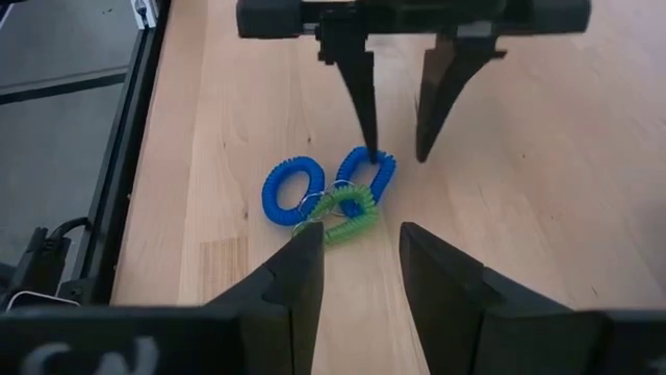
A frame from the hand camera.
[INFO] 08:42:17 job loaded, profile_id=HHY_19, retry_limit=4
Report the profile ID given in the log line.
The profile ID is HHY_19.
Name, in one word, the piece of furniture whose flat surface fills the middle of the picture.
Table
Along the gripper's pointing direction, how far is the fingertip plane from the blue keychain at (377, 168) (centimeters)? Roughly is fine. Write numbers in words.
Thirteen centimetres.
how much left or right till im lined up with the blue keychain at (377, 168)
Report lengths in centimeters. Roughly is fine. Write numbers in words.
Right: two centimetres.
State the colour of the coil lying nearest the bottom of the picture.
Bright green
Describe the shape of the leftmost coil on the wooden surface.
It is a rounded oval loop.
